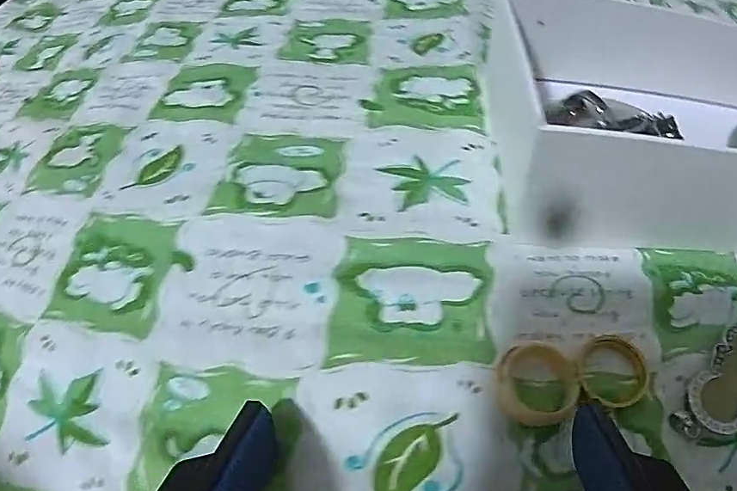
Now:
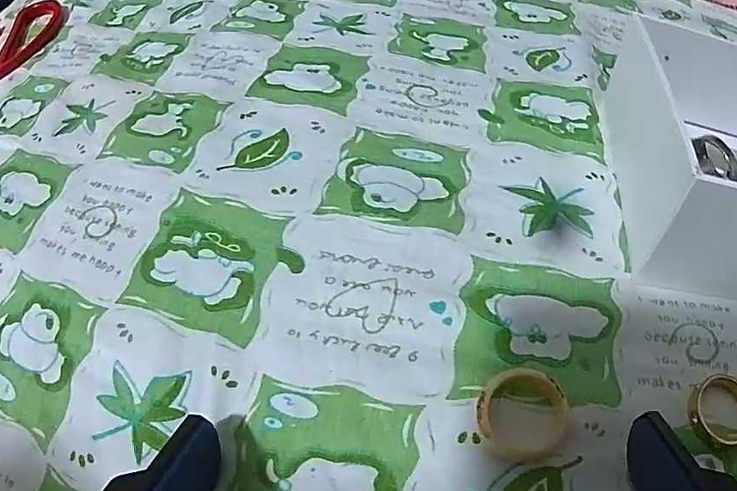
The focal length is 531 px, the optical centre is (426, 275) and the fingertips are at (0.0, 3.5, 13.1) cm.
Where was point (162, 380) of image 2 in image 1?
[79, 380]
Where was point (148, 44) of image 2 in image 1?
[65, 83]
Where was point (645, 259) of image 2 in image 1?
[519, 219]
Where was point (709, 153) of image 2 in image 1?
[586, 108]
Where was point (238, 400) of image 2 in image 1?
[140, 387]
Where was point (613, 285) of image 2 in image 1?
[488, 247]
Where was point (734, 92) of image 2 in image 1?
[617, 46]
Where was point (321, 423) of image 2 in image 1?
[212, 402]
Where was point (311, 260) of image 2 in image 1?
[201, 259]
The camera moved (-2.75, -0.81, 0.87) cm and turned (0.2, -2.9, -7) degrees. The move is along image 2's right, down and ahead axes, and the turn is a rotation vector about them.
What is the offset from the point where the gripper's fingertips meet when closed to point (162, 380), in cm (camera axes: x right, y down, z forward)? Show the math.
Match in image 1: (79, 380)
Lens distortion: too large to triangulate
Estimated depth: about 11.9 cm
Right of the camera: about -6.6 cm
Down from the camera: about 2.6 cm
From the fingertips = (right, down, depth) - fingertips = (-6.6, 2.6, 11.9) - (0.0, 3.5, 13.1) = (-6.6, -0.9, -1.2) cm
Between the fingers? no
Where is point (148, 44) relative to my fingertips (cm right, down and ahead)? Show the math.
Match in image 1: (65, 83)
Lens distortion: too large to triangulate
Estimated depth: about 21.3 cm
Right of the camera: about -13.4 cm
Down from the camera: about -11.2 cm
From the fingertips = (right, down, depth) - fingertips = (-13.4, -11.2, 21.3) - (0.0, 3.5, 13.1) = (-13.4, -14.7, 8.2) cm
Between the fingers? no
